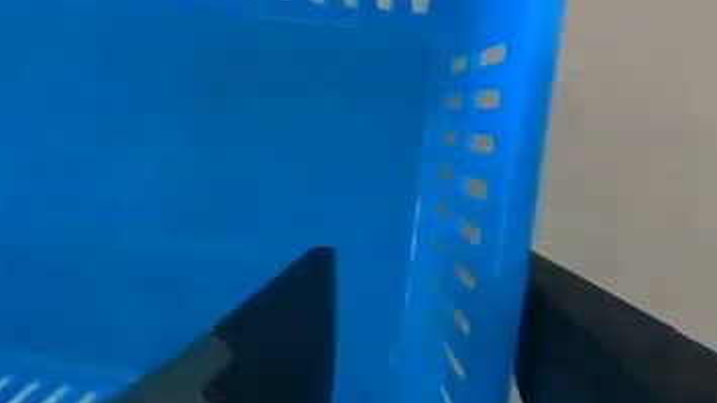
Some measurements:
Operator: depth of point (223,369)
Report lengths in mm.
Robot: 66 millimetres.
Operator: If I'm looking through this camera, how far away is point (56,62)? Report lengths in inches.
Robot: The depth is 5.8 inches.
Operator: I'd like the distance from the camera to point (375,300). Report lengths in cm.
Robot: 14.7 centimetres or so.
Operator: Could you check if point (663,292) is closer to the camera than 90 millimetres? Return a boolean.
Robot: False
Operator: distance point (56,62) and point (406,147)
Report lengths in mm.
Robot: 81 millimetres
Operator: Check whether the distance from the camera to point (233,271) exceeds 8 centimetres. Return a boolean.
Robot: True
